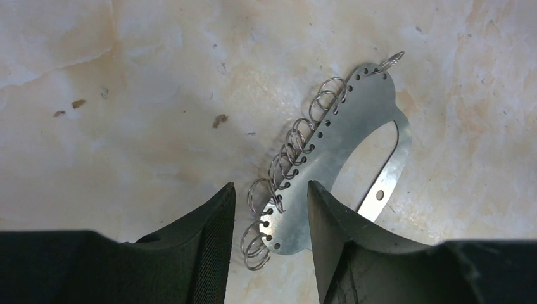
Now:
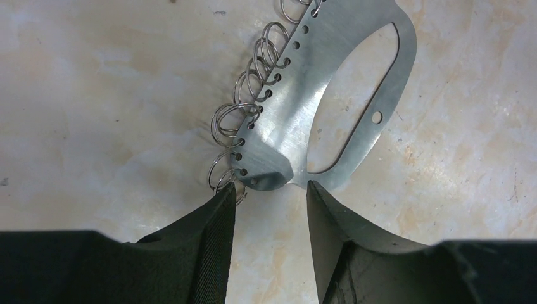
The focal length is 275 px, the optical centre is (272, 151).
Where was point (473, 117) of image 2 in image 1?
[452, 207]
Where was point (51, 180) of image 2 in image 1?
hidden
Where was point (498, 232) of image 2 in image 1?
out of view
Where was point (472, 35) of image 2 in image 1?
[447, 143]
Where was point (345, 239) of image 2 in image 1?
on the gripper
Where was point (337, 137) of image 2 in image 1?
hidden
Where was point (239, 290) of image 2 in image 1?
out of view
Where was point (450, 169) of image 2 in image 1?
hidden
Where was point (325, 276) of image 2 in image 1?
on the gripper
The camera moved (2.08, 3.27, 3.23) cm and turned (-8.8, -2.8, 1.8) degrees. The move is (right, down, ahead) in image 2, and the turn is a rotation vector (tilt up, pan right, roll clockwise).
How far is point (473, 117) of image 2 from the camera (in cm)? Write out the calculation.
In image 1: (452, 207)
Lens distortion: small
With the camera's turn undone = (452, 207) rotated by (8.8, 2.8, -1.8) degrees = (469, 159)
Disparity in y = 159 - 117 = 42 px
Pixels from centre = 159 - 151 = 8 px
Depth = (focal length * move down - pixels from centre * move ahead) / disparity = (275 * 3.27 - 8 * 3.23) / 42 = (899.25 - 25.84) / 42 = 873.41 / 42 = 20.8 cm
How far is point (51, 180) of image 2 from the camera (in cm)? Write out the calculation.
In image 1: hidden, so can't triangulate
Depth ~ 13.1 cm
